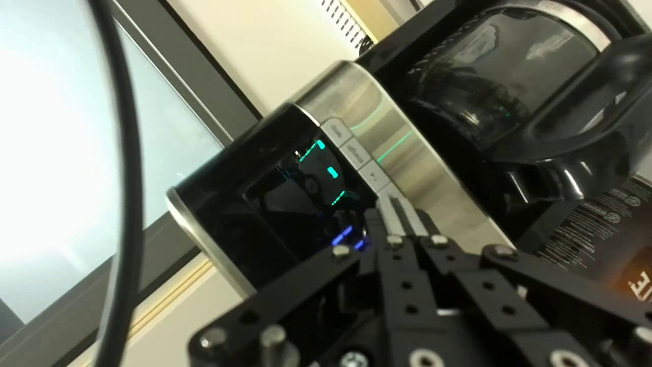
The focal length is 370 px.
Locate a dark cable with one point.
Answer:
(130, 203)

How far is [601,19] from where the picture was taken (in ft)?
0.847

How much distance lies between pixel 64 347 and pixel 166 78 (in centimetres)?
39.9

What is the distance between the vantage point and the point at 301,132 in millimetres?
212

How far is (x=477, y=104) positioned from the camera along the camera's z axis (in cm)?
27.1

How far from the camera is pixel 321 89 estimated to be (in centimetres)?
22.4

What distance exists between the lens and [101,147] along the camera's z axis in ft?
1.975

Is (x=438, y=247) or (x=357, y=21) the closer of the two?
(x=438, y=247)

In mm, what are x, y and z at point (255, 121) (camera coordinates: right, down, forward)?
(-113, -101, 593)

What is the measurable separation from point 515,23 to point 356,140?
0.172 m

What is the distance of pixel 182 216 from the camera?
197mm

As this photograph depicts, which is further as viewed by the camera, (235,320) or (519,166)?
(519,166)

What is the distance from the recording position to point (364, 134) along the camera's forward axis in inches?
8.41

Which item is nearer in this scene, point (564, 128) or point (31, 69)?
point (564, 128)

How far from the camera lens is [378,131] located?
216 mm

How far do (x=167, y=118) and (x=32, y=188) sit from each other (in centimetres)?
23.5

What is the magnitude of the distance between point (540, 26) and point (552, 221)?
0.146 metres

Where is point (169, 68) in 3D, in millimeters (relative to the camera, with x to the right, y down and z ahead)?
(-239, -177, 570)
